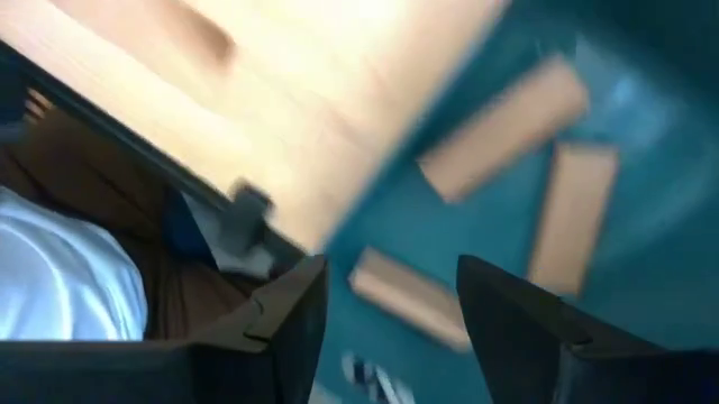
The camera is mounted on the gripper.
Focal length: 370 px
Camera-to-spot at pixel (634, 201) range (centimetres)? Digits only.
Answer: 16.8
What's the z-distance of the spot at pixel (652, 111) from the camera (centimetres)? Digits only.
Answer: 15.1
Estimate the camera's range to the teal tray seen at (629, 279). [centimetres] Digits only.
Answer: 17.3
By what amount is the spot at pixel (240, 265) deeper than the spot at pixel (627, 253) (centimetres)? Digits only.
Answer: 7.8
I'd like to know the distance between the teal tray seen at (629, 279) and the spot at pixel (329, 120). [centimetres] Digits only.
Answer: 16.8
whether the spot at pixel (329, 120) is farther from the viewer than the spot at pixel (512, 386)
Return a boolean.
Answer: true
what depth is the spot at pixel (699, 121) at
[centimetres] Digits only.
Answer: 14.7
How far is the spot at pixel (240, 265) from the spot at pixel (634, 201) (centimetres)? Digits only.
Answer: 23.2
